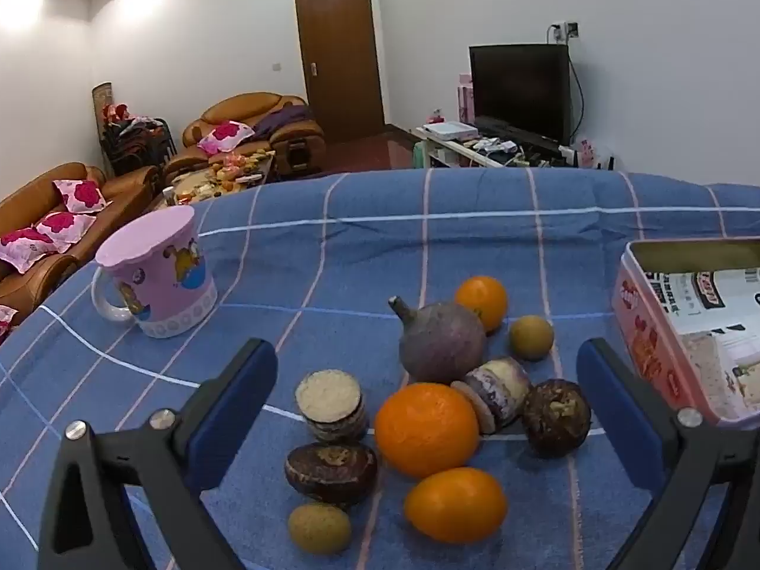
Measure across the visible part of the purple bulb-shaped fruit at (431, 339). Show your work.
True size ≈ 4.6 cm
Endpoints: (400, 338), (486, 343)
Apparent size = √((486 − 400)² + (343 − 338)²) = 86 px
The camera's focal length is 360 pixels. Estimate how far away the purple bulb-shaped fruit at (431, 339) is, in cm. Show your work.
Depth = focal length × true size ÷ apparent size = 360 × 4.6 ÷ 86 = 19.3 cm
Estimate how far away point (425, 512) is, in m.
0.110
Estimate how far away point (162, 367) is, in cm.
20.8
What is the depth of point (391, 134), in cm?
435.0
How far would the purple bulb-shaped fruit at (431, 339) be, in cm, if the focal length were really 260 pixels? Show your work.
Depth = focal length × true size ÷ apparent size = 260 × 4.6 ÷ 86 = 13.9 cm
